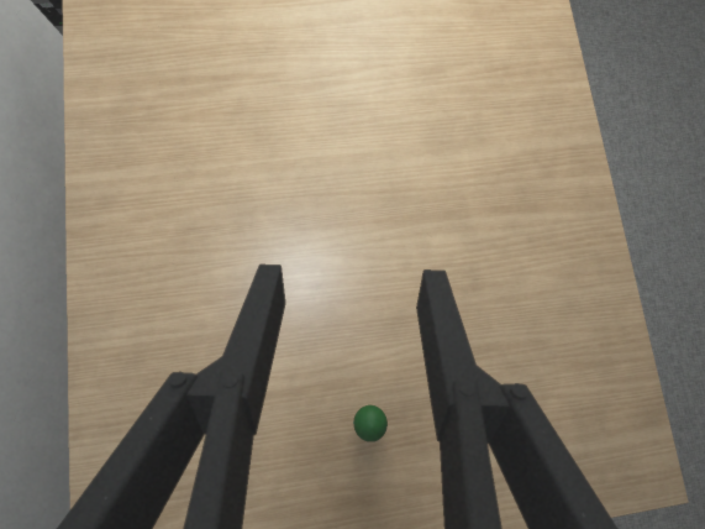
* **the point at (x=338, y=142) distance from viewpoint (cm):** 51.2
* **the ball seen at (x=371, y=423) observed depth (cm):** 42.7
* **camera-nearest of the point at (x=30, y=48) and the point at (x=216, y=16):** point at (x=216, y=16)
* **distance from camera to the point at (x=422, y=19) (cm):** 55.0
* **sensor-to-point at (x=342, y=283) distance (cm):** 48.6
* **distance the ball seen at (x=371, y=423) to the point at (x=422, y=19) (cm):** 55.8
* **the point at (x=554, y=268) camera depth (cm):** 51.2
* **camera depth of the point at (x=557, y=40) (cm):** 56.4
